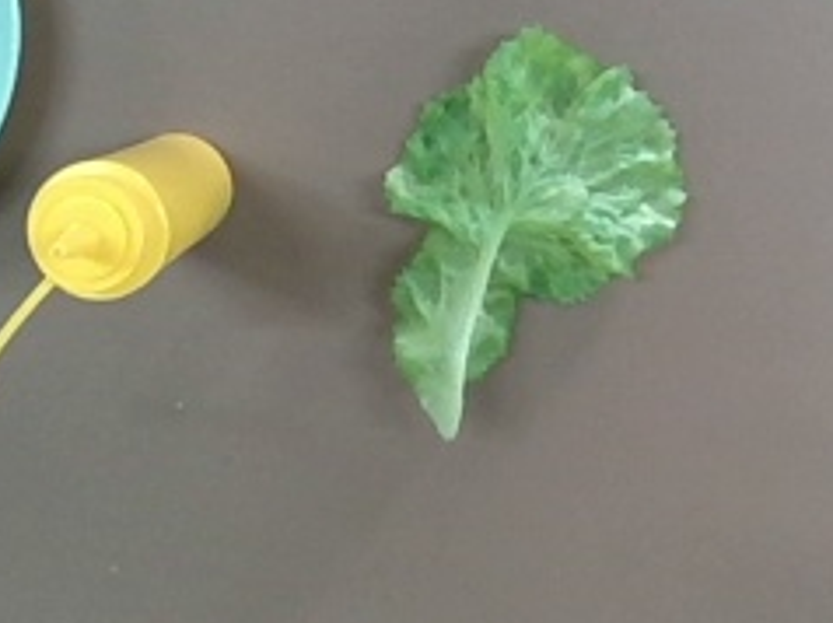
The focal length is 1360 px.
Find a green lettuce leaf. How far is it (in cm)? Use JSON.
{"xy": [537, 173], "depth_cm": 57.6}
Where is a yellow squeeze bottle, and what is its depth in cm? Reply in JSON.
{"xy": [117, 218], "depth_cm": 44.7}
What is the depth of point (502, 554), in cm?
61.5
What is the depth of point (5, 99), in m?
0.567
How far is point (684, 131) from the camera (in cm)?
59.4
